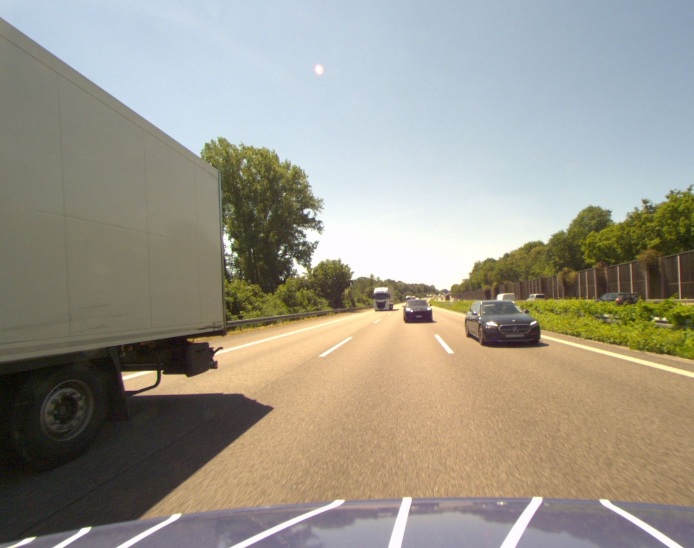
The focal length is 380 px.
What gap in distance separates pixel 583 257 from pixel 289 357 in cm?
6789

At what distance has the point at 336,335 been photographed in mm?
19159

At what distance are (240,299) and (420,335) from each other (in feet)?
56.2

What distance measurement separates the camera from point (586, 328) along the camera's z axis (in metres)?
13.3

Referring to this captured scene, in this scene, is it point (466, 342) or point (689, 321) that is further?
point (466, 342)

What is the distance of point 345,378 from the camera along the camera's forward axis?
27.5 feet

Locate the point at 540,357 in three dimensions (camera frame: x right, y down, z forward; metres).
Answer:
(5.29, 2.27, 9.61)

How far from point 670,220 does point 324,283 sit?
47970mm

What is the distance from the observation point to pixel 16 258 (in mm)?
3846

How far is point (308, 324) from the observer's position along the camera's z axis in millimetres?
30550

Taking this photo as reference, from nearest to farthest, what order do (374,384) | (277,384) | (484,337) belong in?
(374,384), (277,384), (484,337)

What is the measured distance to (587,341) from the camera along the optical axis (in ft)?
40.0

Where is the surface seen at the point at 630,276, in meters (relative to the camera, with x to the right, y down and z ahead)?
(35.40, 0.23, 43.06)

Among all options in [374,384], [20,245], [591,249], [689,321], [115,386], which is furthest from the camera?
[591,249]

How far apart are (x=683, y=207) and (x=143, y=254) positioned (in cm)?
4756

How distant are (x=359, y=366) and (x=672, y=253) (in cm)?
5362

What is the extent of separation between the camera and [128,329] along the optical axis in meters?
5.04

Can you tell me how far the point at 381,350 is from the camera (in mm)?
12696

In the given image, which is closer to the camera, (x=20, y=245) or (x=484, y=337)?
(x=20, y=245)

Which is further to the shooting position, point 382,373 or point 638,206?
point 638,206

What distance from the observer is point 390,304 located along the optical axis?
64.9 meters

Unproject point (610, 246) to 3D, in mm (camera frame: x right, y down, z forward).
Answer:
(38362, -4092, 51090)

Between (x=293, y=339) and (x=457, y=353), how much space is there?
951 centimetres
